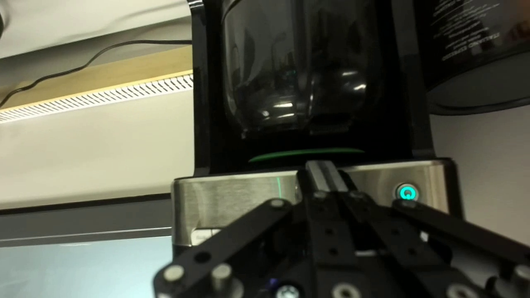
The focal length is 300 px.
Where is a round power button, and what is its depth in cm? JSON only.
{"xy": [407, 193], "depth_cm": 15.4}
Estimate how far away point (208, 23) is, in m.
0.278
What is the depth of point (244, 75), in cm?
23.2
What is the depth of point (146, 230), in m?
0.559
